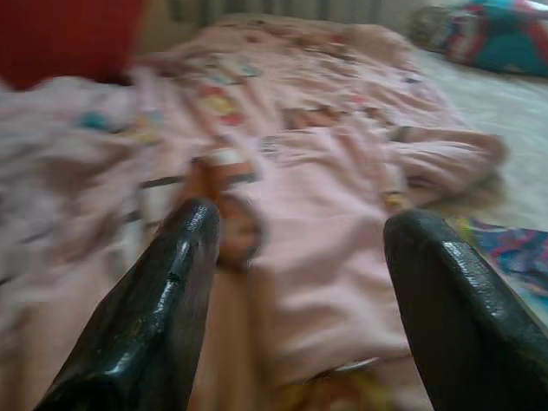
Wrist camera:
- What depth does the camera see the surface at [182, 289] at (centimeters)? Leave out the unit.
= 6.6
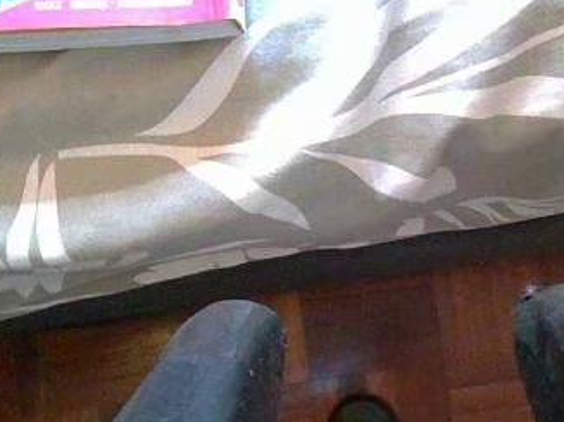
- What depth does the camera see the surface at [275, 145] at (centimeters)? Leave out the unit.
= 26.1
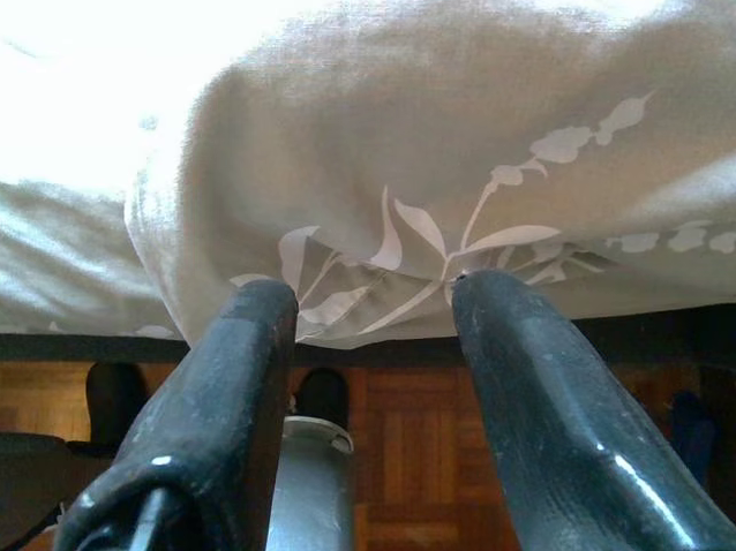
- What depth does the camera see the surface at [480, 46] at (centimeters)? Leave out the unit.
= 12.4
